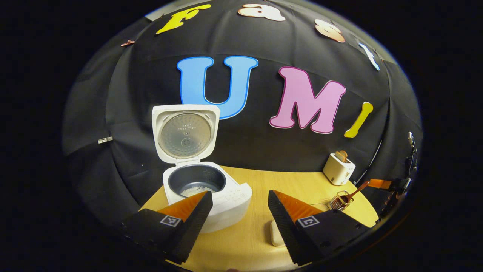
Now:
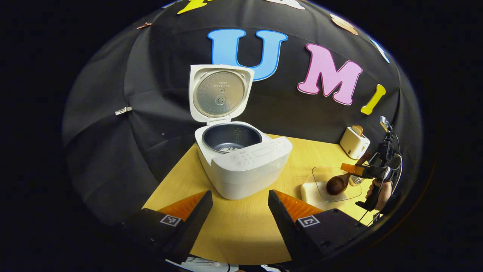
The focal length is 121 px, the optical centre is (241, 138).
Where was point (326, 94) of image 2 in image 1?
[302, 126]
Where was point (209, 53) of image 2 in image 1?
[177, 87]
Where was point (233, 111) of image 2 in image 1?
[201, 152]
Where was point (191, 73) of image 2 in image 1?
[153, 116]
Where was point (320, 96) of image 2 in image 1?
[296, 129]
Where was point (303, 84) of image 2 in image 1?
[276, 119]
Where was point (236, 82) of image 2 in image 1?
[201, 123]
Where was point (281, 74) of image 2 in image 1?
[251, 109]
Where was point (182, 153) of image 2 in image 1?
[161, 183]
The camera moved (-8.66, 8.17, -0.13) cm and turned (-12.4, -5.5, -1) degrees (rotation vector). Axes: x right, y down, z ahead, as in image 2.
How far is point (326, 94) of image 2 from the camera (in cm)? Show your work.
Same point in image 1: (302, 126)
Lens distortion: too large to triangulate
Depth by eye ≈ 45.2 cm
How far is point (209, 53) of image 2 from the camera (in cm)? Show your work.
Same point in image 1: (177, 87)
Lens distortion: too large to triangulate
Depth by eye ≈ 39.0 cm
